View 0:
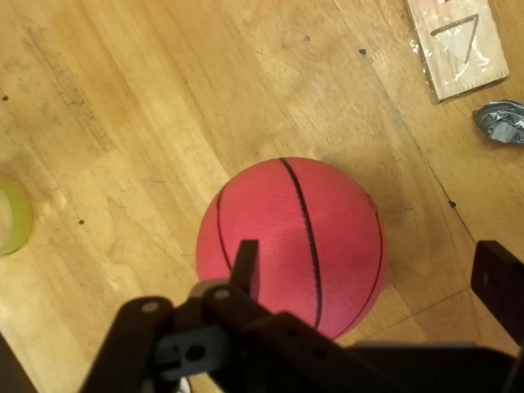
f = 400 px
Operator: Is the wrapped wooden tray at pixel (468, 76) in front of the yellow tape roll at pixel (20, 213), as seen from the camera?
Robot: Yes
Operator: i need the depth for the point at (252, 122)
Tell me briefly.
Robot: Around 35.1cm.
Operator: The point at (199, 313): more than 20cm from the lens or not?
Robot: No
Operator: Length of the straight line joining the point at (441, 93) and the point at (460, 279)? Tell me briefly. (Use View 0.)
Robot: Estimated: 15.3cm.
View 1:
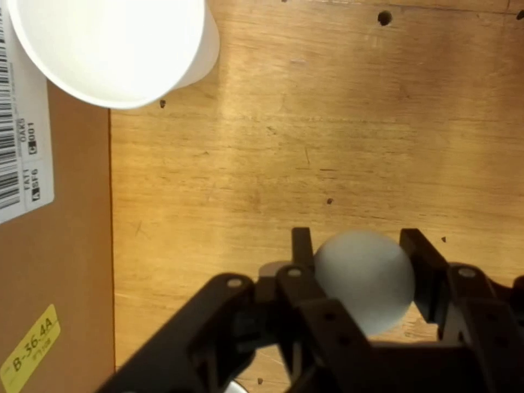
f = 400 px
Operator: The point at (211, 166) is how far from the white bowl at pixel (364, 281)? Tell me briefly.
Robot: Best guess: 19.2cm.
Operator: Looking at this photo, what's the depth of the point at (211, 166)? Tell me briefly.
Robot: Roughly 30.8cm.
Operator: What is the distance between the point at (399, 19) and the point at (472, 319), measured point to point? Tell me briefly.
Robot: About 23.5cm apart.
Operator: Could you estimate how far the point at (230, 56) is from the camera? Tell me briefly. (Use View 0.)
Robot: 34.9cm or so.
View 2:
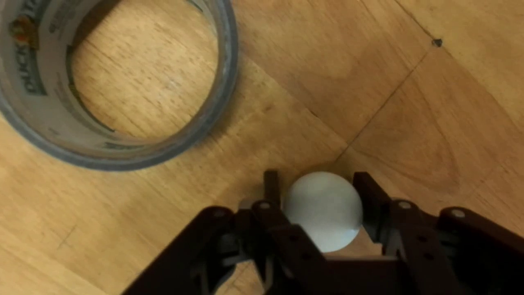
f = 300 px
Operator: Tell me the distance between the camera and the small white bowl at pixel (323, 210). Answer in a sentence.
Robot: The camera is 14.8cm from the small white bowl at pixel (323, 210).
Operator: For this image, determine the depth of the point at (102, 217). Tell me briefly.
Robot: Looks like 16.5cm.
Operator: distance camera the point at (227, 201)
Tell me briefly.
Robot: Depth: 17.0cm.
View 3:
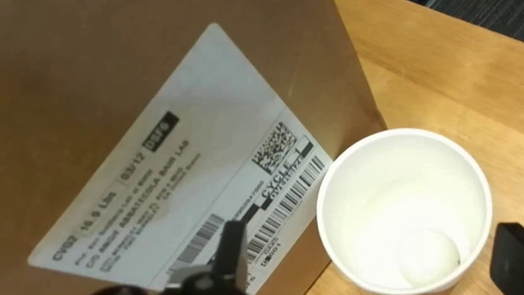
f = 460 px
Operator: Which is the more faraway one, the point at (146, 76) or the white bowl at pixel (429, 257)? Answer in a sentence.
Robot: My answer is the white bowl at pixel (429, 257).
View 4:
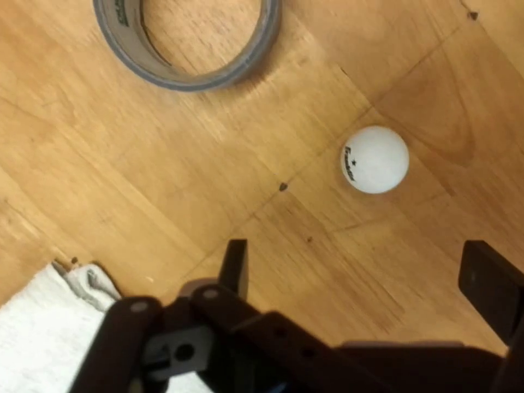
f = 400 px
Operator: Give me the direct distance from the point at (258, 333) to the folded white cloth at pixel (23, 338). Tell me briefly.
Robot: Looks like 29.4cm.
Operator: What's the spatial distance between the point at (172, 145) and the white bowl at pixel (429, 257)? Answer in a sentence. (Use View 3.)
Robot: I'd say 14.1cm.
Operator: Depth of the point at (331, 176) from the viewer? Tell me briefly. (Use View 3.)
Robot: Approximately 25.6cm.
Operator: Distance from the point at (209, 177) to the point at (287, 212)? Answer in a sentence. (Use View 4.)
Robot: I'd say 5.8cm.
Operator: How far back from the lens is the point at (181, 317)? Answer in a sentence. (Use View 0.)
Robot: The point at (181, 317) sits about 11.3cm away.
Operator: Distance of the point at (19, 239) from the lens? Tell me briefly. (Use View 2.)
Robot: Close to 16.2cm.
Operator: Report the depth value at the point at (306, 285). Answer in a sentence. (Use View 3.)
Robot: It's 33.7cm away.
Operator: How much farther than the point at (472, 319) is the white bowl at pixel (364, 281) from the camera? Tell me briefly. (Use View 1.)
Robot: 4.6cm farther.
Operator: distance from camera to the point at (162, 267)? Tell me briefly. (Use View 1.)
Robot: 33.3cm or so.
